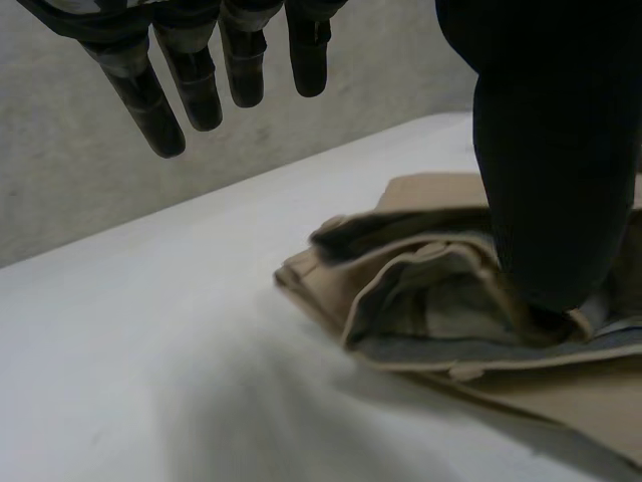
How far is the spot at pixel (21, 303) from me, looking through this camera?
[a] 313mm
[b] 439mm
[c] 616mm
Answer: [b] 439mm
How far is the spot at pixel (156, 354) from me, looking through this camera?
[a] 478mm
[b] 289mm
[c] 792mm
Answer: [b] 289mm
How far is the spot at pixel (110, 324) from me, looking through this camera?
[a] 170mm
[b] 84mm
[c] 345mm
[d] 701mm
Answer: [c] 345mm
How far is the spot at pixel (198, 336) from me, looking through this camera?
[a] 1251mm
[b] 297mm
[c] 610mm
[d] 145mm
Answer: [b] 297mm
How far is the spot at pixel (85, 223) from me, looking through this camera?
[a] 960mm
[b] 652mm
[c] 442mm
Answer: [b] 652mm
